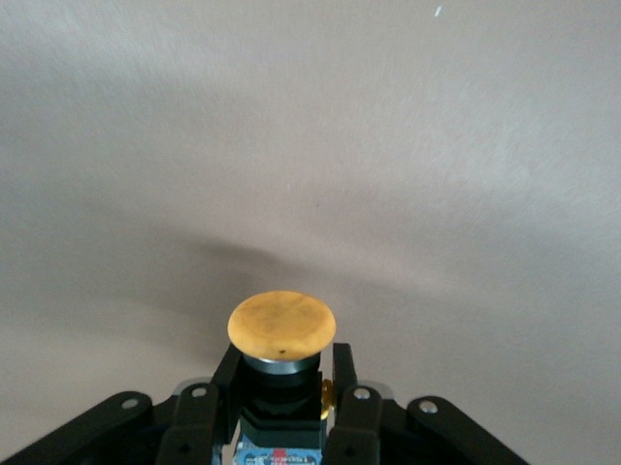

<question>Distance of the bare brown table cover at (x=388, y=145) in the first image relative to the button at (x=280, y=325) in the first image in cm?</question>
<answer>11.1 centimeters</answer>
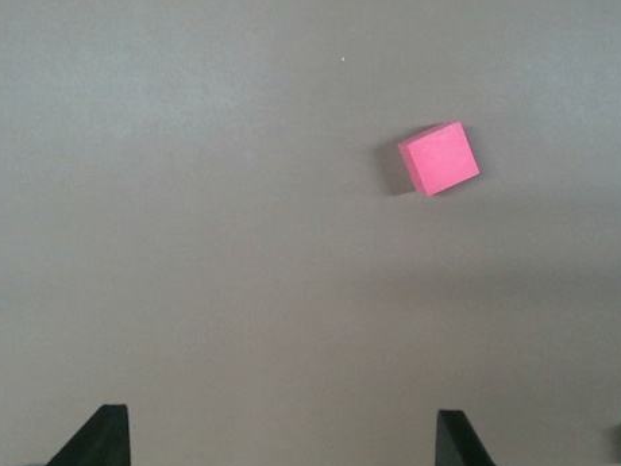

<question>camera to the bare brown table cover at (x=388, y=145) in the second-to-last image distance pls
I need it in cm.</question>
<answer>19.2 centimeters</answer>
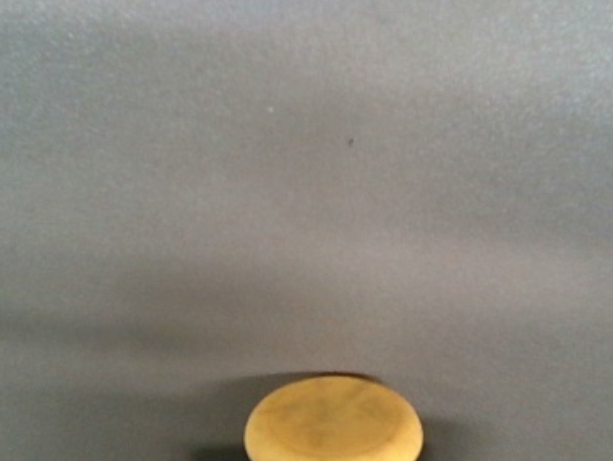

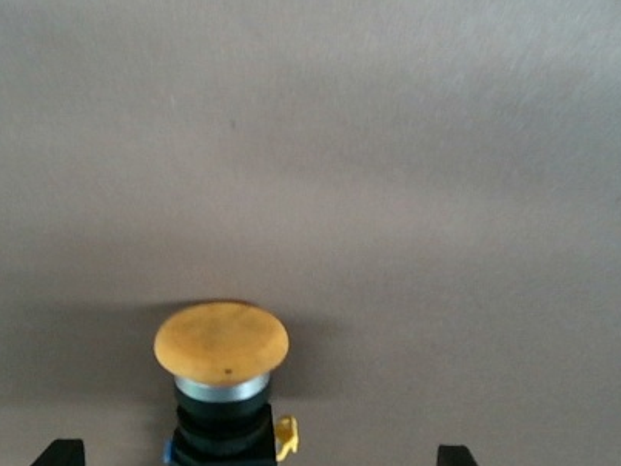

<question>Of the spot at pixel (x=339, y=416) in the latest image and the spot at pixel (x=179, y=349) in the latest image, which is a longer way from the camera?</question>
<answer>the spot at pixel (x=339, y=416) in the latest image</answer>
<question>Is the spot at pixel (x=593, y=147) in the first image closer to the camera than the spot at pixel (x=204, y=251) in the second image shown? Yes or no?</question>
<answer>yes</answer>
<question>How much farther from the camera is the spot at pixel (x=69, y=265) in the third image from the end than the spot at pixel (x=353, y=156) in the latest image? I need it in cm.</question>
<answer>44.8 centimeters</answer>
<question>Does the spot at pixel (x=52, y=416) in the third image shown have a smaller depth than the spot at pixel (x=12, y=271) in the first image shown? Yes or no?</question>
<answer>yes</answer>
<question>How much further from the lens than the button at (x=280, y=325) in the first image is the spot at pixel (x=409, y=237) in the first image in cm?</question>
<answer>7.5 centimeters</answer>
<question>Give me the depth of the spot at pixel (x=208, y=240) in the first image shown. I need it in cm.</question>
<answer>20.3 centimeters</answer>
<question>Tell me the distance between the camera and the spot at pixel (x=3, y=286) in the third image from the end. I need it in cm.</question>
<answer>63.5 centimeters</answer>
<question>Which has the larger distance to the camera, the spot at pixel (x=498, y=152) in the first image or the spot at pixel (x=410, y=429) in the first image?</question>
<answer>the spot at pixel (x=498, y=152) in the first image</answer>
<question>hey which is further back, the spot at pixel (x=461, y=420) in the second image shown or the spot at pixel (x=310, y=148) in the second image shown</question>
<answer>the spot at pixel (x=310, y=148) in the second image shown</answer>
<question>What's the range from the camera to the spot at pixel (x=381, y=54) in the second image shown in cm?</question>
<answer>58.2 centimeters</answer>
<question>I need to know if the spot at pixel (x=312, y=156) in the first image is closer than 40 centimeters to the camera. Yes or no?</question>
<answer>yes</answer>
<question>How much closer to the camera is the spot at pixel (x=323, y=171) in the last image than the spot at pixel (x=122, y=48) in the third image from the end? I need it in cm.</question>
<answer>40.2 centimeters</answer>
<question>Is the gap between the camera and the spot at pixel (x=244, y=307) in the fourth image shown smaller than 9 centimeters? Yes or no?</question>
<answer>no</answer>
